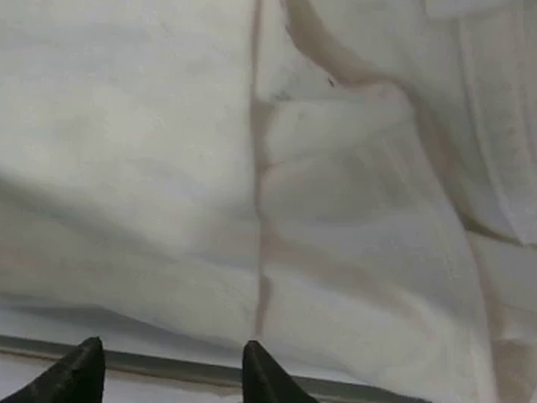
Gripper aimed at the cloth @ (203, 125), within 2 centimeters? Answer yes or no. no
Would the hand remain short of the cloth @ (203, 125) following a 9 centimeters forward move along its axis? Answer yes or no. no
